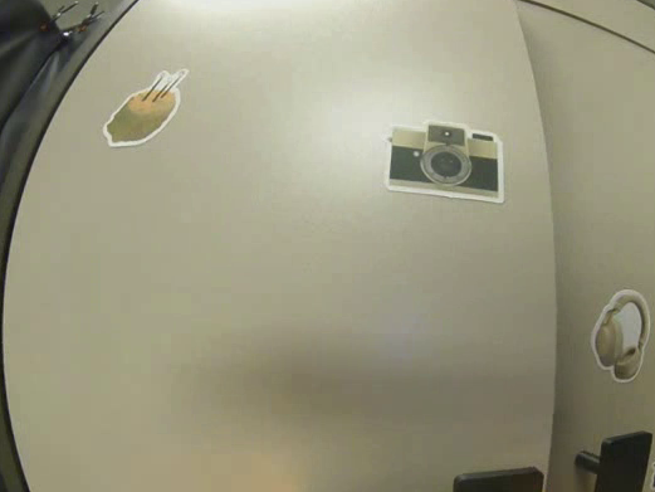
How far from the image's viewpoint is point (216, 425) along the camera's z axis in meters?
0.13

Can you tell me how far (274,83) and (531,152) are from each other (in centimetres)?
11.6

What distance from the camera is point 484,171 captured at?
150 millimetres

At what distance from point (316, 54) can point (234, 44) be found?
4.5 centimetres

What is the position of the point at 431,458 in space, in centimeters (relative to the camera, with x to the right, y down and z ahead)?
(3.4, 8.3, 11.8)

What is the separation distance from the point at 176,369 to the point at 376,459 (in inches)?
3.17

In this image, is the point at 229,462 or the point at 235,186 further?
the point at 235,186

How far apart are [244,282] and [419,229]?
6.6 centimetres

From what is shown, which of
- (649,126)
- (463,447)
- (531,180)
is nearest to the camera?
(463,447)

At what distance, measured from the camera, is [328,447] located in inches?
4.78

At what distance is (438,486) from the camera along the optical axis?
114mm

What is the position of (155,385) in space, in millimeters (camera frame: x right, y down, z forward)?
(-66, 53, 131)

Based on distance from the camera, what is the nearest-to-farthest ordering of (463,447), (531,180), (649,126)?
(463,447) < (531,180) < (649,126)

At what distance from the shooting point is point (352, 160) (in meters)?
0.15

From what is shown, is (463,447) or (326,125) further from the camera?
(326,125)

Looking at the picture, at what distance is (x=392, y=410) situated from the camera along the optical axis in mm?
124

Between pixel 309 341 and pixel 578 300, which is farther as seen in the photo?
pixel 578 300

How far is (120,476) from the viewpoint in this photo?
12.1 cm

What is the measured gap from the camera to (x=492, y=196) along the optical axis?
0.480 ft

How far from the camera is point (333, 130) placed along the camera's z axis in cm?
15.7

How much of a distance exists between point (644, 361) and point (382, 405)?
0.14m

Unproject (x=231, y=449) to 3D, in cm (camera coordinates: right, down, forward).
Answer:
(-3.8, 7.8, 12.3)

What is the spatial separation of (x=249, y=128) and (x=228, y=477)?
0.497 ft
